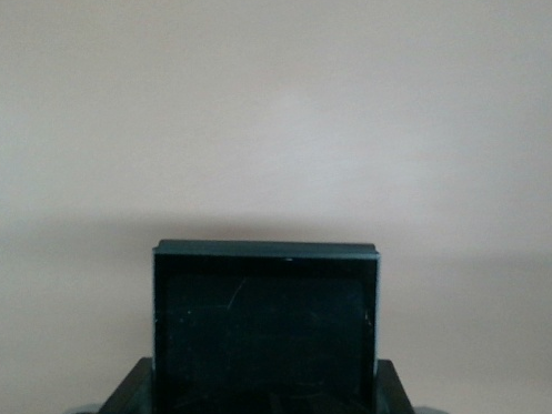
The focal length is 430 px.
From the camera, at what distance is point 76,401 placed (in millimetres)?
305

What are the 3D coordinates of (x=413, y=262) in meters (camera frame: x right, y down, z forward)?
(0.097, 0.039, 0.296)

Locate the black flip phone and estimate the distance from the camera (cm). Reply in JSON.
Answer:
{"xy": [264, 355], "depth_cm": 13.3}

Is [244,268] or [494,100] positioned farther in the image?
[494,100]

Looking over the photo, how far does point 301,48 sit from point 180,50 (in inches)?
3.26

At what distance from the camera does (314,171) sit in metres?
0.297

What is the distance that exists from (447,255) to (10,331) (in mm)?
310

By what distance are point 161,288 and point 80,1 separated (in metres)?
0.253

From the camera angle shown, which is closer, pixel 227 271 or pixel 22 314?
pixel 227 271

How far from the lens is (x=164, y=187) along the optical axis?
300mm

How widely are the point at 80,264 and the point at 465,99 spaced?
29.1 cm

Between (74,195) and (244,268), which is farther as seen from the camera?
(74,195)

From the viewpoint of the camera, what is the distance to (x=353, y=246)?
5.55 inches

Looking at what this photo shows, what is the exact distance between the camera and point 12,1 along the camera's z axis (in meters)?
0.302

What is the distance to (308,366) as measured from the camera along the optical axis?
131 mm

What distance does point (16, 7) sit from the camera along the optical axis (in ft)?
0.991

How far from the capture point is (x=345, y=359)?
13.1cm

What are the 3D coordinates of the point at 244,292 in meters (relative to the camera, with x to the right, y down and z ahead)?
(-0.009, 0.026, 0.133)
